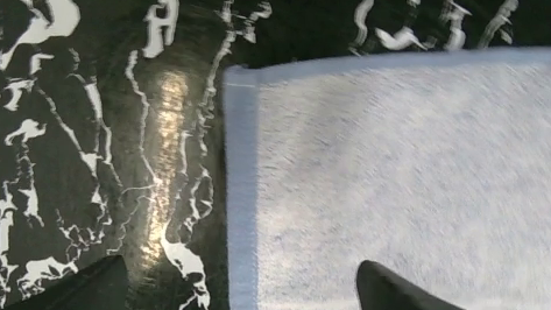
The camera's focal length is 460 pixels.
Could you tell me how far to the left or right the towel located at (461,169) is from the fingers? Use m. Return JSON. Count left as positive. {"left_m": -0.106}
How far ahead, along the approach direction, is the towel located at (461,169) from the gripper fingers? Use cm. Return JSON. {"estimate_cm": 7.9}
